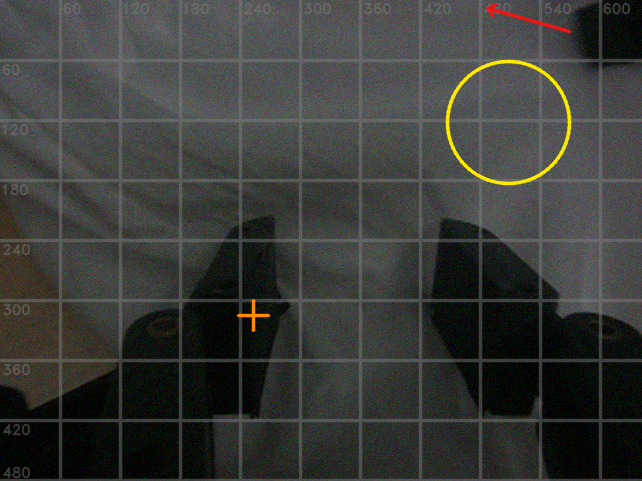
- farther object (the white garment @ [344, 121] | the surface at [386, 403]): white garment @ [344, 121]
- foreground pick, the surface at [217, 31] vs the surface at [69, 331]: surface at [69, 331]
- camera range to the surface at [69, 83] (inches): 5.1
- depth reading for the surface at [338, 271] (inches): 4.0
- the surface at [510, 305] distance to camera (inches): 2.8
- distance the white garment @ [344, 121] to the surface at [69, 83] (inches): 3.3
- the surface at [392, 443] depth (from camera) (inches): 3.4
